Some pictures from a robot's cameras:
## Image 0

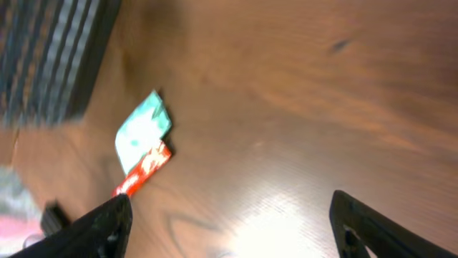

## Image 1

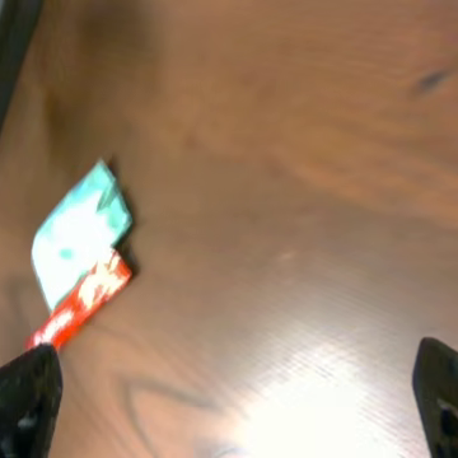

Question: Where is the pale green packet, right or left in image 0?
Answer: left

